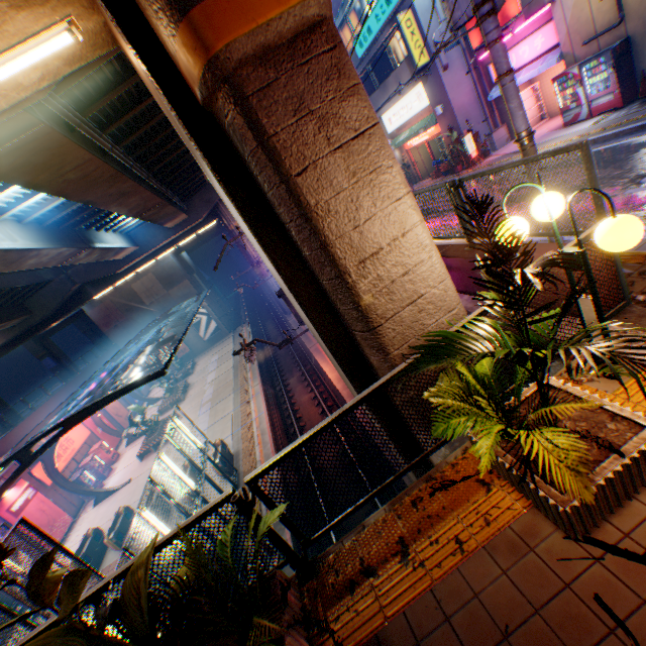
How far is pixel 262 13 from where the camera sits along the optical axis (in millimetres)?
2871

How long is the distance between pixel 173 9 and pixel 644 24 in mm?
16522

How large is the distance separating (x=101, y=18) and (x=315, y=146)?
3306mm

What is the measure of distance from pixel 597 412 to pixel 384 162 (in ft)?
10.3

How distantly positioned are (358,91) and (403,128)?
23.1 metres

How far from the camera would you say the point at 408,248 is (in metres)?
3.87

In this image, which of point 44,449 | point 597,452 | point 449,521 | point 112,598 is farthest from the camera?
point 44,449

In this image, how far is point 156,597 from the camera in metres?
2.53

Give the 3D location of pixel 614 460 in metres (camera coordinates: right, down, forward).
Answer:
(2.15, 1.02, 2.39)

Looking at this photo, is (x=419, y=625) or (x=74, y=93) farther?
(x=74, y=93)

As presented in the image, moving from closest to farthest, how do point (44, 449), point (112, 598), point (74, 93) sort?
point (112, 598), point (74, 93), point (44, 449)

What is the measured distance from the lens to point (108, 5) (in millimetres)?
3277

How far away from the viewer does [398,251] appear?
12.6ft

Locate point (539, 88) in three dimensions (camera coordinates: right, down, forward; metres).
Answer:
(11.63, -12.60, 17.34)

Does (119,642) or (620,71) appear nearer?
(119,642)

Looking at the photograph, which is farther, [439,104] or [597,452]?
[439,104]

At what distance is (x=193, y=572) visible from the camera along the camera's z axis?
8.69 feet

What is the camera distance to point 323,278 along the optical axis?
3953 millimetres

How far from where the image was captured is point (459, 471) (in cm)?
345

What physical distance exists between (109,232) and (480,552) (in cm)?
2979

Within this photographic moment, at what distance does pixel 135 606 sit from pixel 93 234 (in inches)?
1004

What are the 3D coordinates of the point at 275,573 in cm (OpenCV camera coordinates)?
(-46, 241, 310)

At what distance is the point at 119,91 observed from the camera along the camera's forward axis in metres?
10.5
